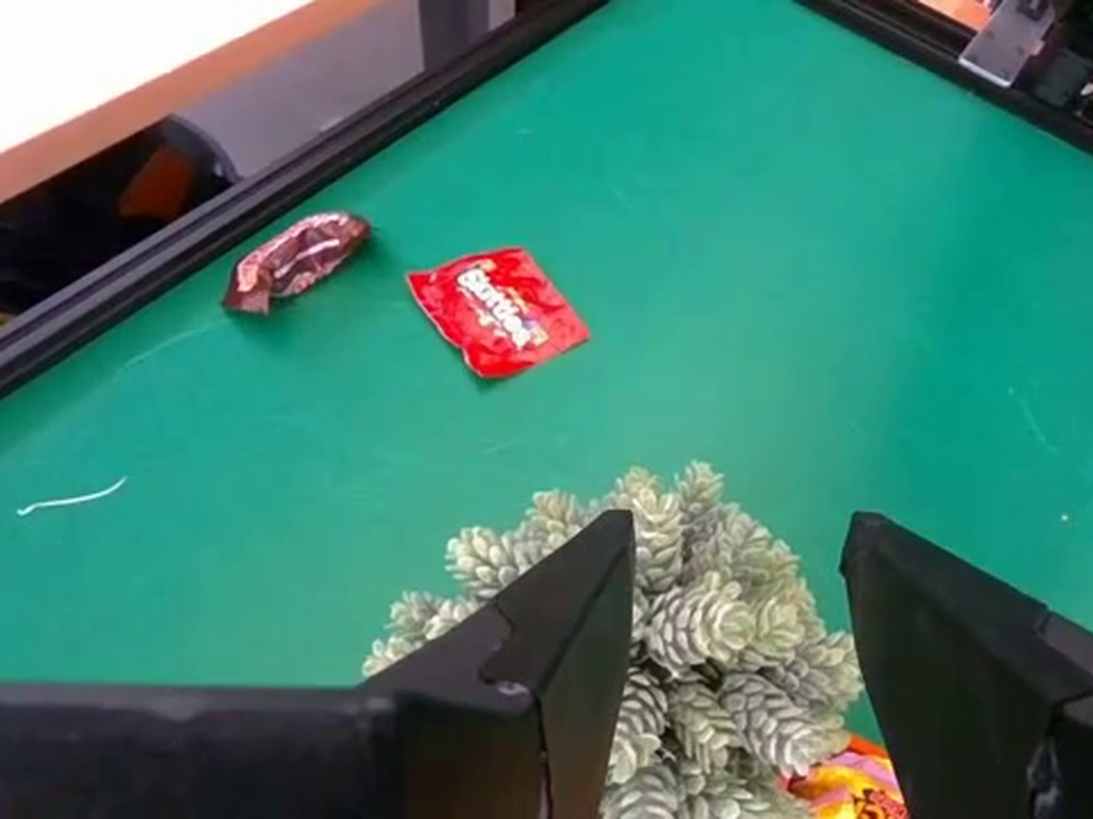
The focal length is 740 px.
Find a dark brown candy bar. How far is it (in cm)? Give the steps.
Position in the image: (317, 242)
Edge pixels: (227, 304), (359, 219)
Apparent size = sqrt((359 - 227)^2 + (304 - 219)^2) = 157 px
Real size: about 8.3 cm
Depth = focal length * real size / apparent size = 740 * 8.3 / 157 = 39.1 cm
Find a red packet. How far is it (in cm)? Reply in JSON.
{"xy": [495, 305], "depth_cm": 42.2}
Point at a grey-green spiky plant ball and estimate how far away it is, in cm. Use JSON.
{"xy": [743, 685], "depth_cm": 21.7}
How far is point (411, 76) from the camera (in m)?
0.52
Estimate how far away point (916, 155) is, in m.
0.59
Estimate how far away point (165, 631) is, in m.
0.30
